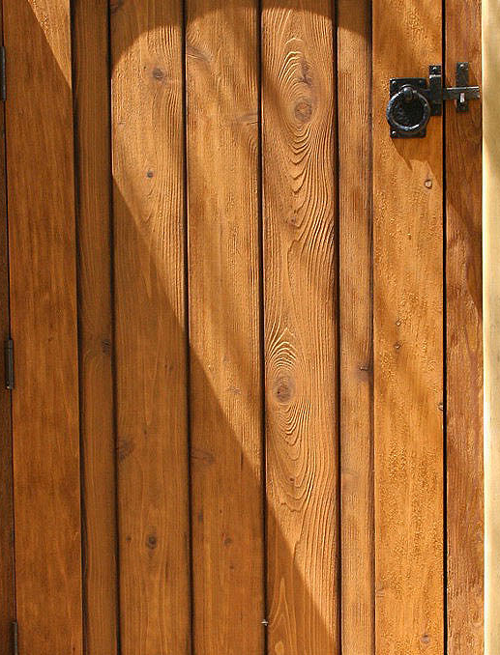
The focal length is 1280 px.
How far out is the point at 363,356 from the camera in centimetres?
352

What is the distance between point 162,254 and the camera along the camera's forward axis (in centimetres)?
357

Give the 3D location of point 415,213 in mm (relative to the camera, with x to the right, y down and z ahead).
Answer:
(444, -308, 3454)

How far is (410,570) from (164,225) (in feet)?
3.81

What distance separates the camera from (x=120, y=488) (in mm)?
3619

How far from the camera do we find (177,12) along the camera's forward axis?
138 inches

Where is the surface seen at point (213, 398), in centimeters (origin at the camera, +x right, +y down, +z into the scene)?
(-10, 20, 358)

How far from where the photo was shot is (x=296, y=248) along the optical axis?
3.53 metres

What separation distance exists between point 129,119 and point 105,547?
1.20m

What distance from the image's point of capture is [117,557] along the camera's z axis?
3628mm

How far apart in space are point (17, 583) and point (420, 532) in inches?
44.8

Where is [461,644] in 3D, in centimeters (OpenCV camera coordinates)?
(57, 86, 351)

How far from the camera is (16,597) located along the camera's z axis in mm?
3639

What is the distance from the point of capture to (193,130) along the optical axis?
353 cm

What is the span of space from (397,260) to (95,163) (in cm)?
88

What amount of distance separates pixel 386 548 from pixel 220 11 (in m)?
1.53

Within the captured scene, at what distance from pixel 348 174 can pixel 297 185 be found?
5.6 inches

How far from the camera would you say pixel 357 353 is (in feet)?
11.6
